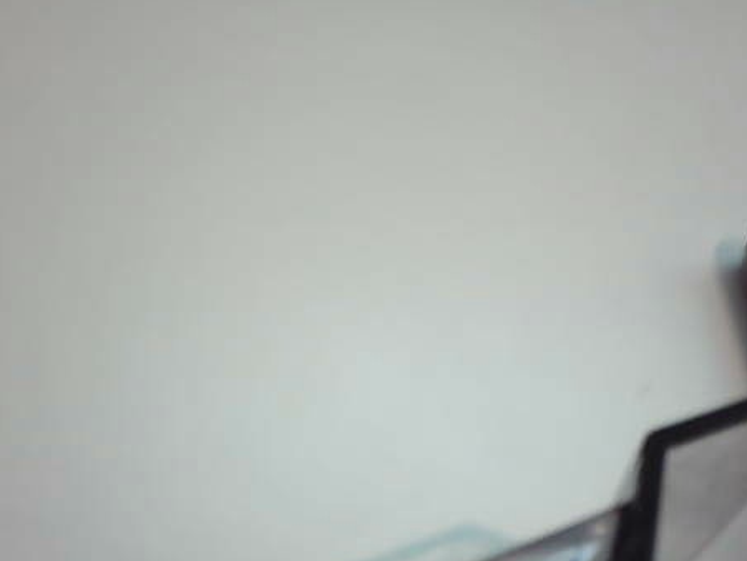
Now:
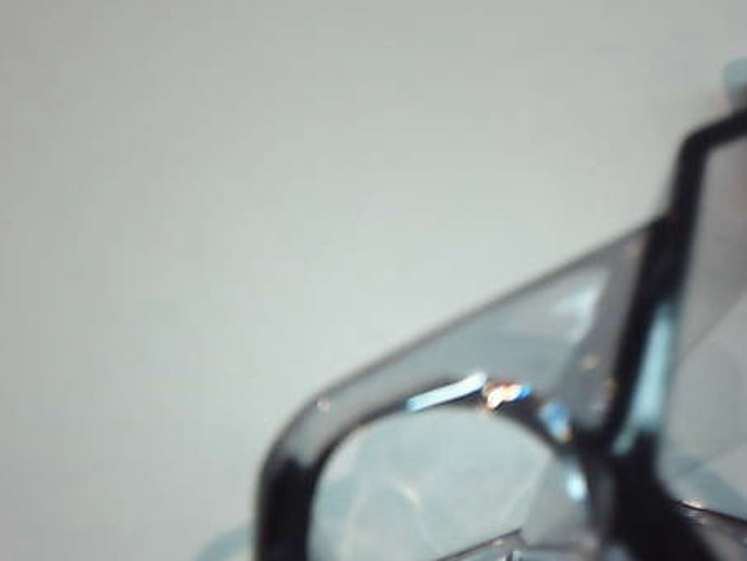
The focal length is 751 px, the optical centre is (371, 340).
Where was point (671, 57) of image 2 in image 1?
[671, 227]
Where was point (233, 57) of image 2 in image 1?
[278, 180]
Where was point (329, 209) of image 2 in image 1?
[354, 334]
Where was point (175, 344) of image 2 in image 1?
[201, 448]
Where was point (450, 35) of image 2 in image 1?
[475, 184]
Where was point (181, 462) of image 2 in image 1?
out of view
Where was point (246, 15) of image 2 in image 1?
[293, 143]
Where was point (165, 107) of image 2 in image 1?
[212, 220]
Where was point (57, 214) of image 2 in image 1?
[103, 311]
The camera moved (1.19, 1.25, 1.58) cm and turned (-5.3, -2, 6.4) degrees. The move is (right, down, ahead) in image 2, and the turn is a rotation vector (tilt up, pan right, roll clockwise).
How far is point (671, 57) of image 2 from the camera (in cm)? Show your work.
Match in image 1: (671, 227)
Lens distortion: small
With the camera's turn undone = (671, 227) rotated by (5.3, 2, -6.4) degrees = (689, 117)
Parallax in y = 117 - 57 = 60 px
Pixels from centre = 117 - 340 = -223 px
Depth = (focal length * move down - pixels from centre * move ahead) / parallax = (751 * 1.25 - (-223) * 1.58) / 60 = (938.75 - (-352.34)) / 60 = 1291.09 / 60 = 21.5 cm
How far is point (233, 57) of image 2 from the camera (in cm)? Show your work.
Match in image 1: (278, 180)
Lens distortion: small
With the camera's turn undone = (278, 180) rotated by (5.3, 2, -6.4) degrees = (281, 117)
Parallax in y = 117 - 57 = 60 px
Pixels from centre = 117 - 340 = -223 px
Depth = (focal length * move down - pixels from centre * move ahead) / parallax = (751 * 1.25 - (-223) * 1.58) / 60 = (938.75 - (-352.34)) / 60 = 1291.09 / 60 = 21.5 cm
